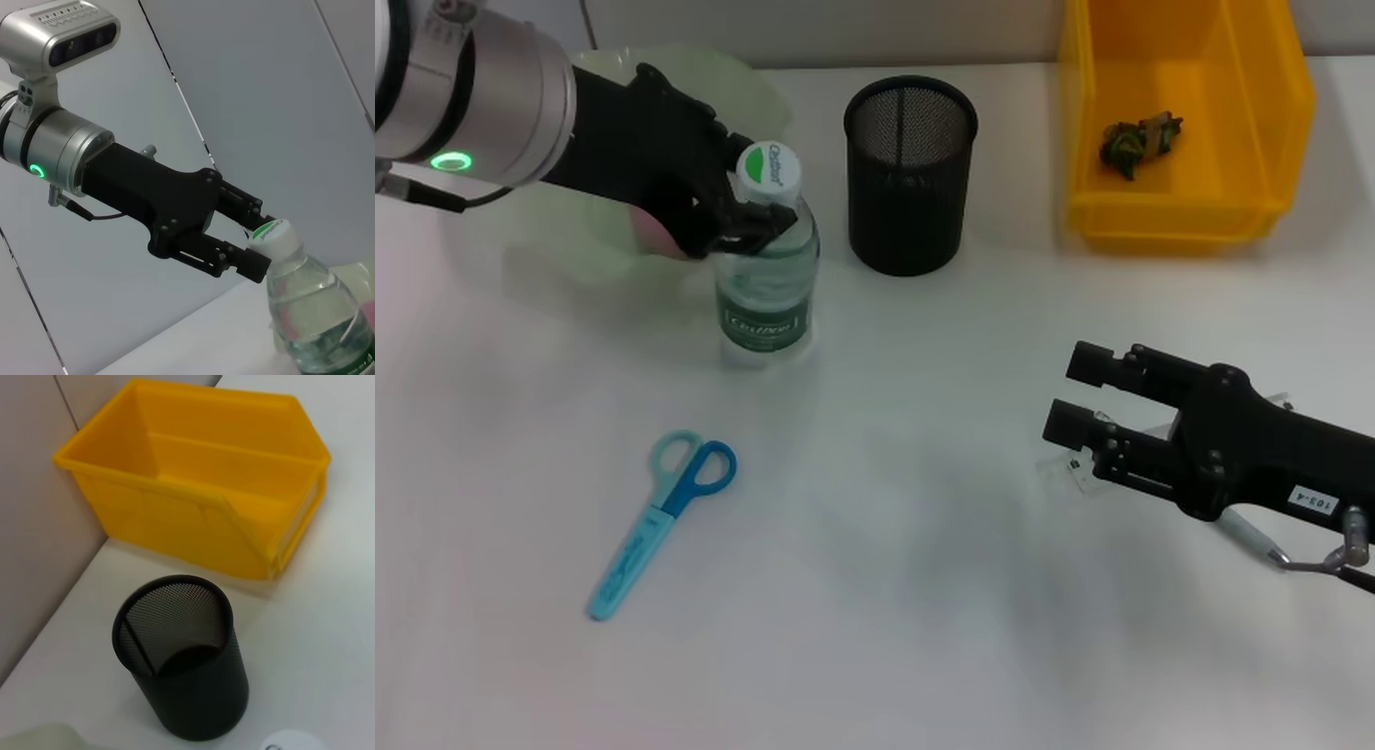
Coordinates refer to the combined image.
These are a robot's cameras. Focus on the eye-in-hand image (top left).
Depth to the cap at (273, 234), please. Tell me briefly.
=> Measured from the camera, the cap at (273, 234) is 374 millimetres away.
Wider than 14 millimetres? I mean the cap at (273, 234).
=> yes
